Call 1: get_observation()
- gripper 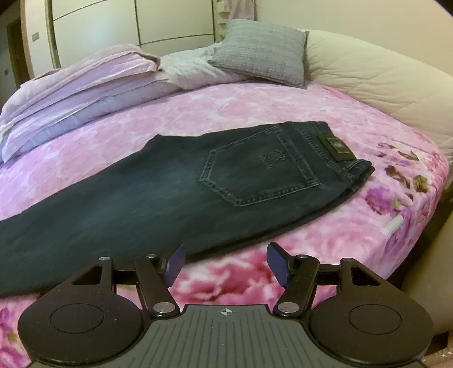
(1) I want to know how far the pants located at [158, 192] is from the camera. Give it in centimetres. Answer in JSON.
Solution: {"answer_cm": 29.8}
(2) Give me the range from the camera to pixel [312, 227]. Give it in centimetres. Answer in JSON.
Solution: {"answer_cm": 24.3}
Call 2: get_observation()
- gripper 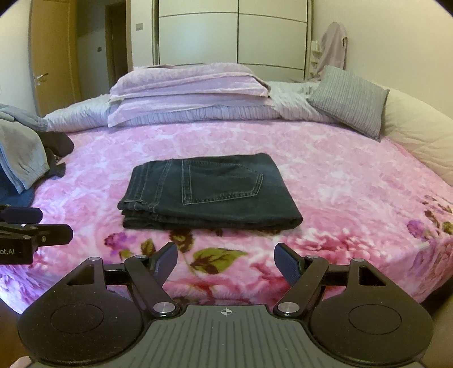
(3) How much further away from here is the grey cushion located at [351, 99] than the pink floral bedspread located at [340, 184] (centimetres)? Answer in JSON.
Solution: {"answer_cm": 32.8}
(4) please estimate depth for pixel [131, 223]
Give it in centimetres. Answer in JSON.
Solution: {"answer_cm": 34.3}
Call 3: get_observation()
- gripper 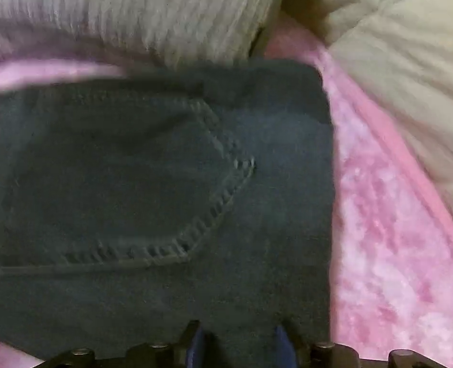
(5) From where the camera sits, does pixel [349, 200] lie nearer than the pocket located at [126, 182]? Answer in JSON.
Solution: {"answer": false}
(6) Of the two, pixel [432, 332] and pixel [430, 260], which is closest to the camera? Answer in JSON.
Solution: {"answer": "pixel [432, 332]"}
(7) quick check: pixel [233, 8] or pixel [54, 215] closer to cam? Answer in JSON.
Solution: {"answer": "pixel [54, 215]"}
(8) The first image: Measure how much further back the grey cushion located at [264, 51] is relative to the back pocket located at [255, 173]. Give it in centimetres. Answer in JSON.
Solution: {"answer_cm": 39.1}
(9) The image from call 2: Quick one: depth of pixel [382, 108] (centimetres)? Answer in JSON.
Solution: {"answer_cm": 76.6}
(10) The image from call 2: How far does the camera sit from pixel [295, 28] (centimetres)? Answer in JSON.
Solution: {"answer_cm": 163.7}
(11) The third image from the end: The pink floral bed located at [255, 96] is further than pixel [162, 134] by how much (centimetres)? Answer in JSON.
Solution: {"answer_cm": 15.6}
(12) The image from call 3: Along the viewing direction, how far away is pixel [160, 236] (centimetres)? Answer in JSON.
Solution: {"answer_cm": 18.4}
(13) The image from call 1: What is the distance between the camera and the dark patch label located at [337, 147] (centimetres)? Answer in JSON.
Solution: {"answer_cm": 33.2}
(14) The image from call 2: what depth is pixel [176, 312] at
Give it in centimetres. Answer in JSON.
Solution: {"answer_cm": 5.4}
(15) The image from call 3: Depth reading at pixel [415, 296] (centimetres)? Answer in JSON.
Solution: {"answer_cm": 20.5}
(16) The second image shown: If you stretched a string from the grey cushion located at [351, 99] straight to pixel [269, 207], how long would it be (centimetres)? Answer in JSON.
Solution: {"answer_cm": 83.6}
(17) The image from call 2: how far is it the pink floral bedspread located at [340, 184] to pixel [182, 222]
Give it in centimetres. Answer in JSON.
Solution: {"answer_cm": 39.5}
